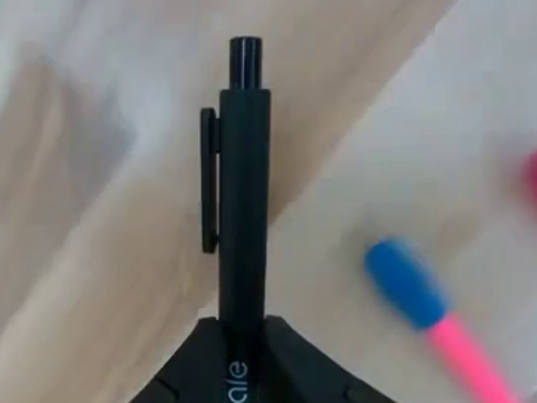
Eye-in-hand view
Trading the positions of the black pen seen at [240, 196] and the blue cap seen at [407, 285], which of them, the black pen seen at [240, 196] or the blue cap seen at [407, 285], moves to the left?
the blue cap

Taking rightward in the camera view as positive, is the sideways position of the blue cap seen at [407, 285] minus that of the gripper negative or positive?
positive

